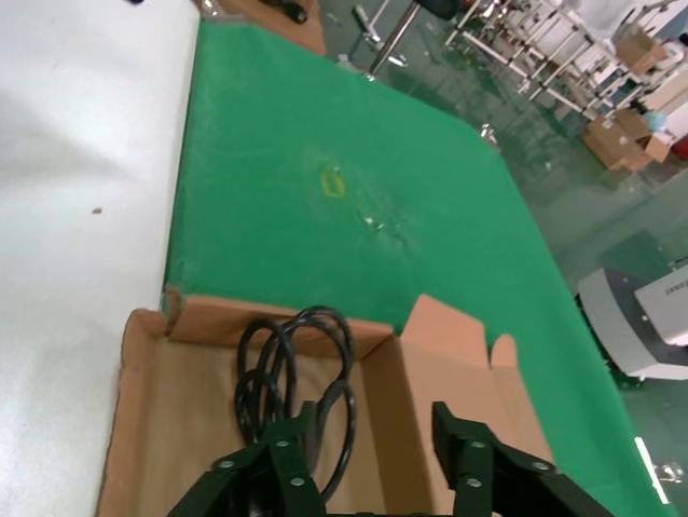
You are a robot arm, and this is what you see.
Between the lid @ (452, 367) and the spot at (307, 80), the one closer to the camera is the lid @ (452, 367).
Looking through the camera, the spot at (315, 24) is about 153.5 centimetres away.
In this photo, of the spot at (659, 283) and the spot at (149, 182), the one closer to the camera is the spot at (149, 182).
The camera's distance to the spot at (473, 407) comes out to 42.1 centimetres.
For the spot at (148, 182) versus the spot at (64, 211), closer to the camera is the spot at (64, 211).
